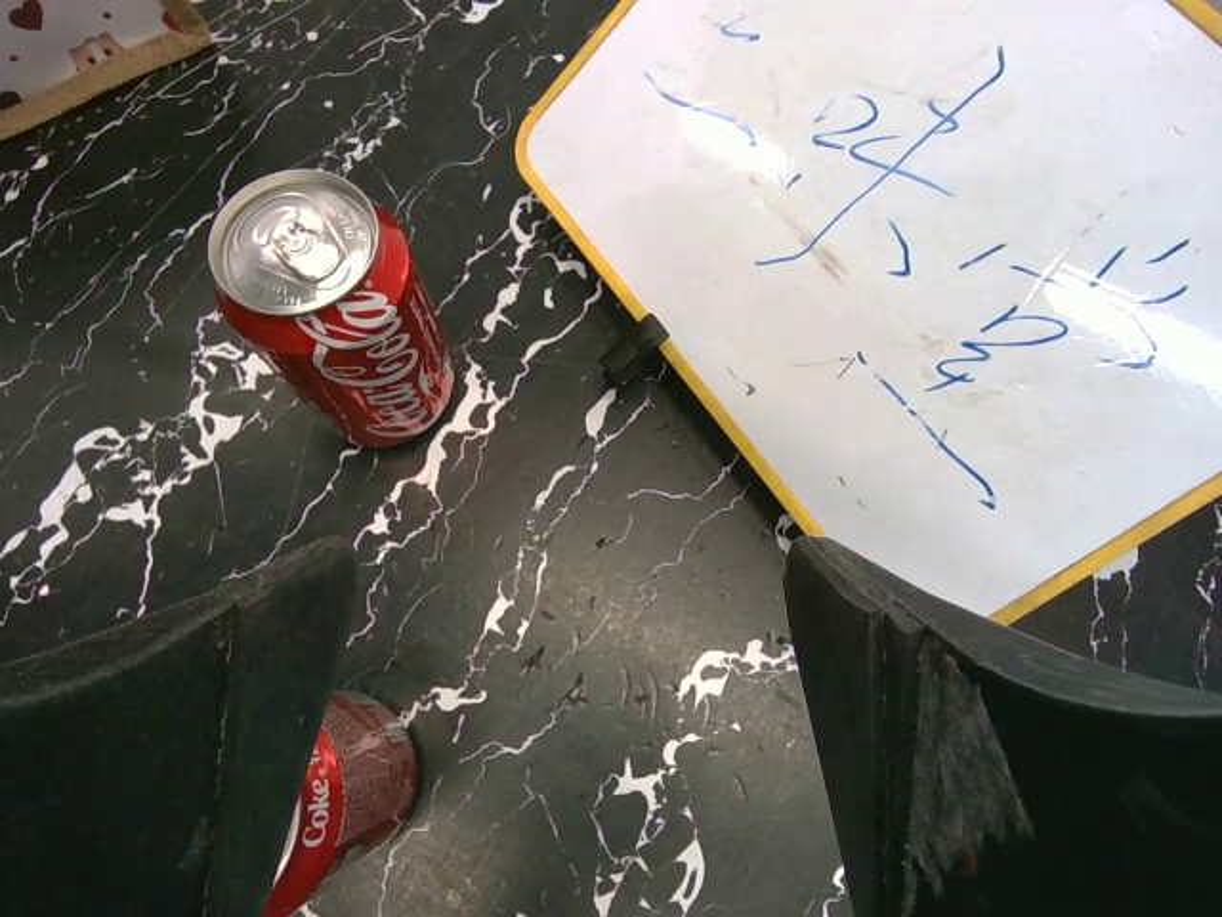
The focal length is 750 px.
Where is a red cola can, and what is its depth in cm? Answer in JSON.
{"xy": [316, 276], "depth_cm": 23.4}
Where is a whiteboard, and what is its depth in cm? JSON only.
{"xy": [913, 228], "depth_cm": 28.1}
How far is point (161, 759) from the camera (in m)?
0.081
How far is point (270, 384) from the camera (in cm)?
34.5
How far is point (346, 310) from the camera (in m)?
0.237
